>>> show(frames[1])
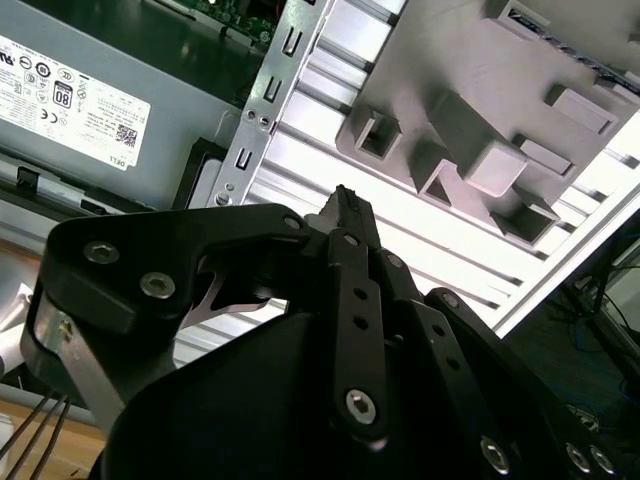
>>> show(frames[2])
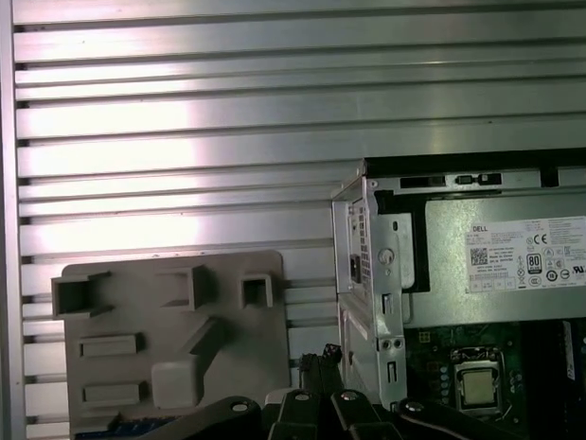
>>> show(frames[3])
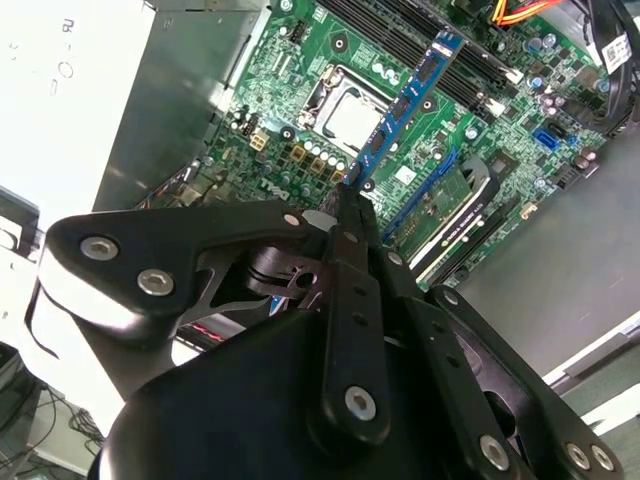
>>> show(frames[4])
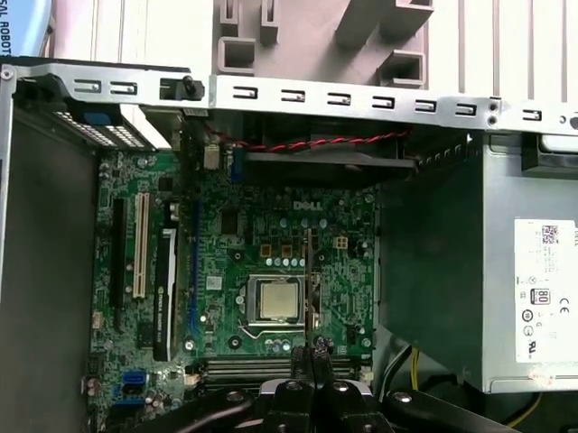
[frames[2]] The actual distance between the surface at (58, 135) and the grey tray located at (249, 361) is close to 30.1 centimetres.
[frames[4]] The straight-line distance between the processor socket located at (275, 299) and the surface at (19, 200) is 19.7 centimetres.
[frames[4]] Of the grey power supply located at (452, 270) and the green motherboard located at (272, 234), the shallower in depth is the grey power supply.
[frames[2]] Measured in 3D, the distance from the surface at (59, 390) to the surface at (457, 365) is 39.3 centimetres.
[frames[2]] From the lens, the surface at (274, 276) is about 37.4 centimetres away.
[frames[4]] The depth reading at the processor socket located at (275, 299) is 31.1 centimetres.
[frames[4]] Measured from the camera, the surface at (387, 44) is 35.1 centimetres away.
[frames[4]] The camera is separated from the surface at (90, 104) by 17.0 centimetres.
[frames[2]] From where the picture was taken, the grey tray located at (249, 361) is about 36.9 centimetres away.
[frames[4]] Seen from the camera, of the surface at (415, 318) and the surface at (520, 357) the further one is the surface at (415, 318).
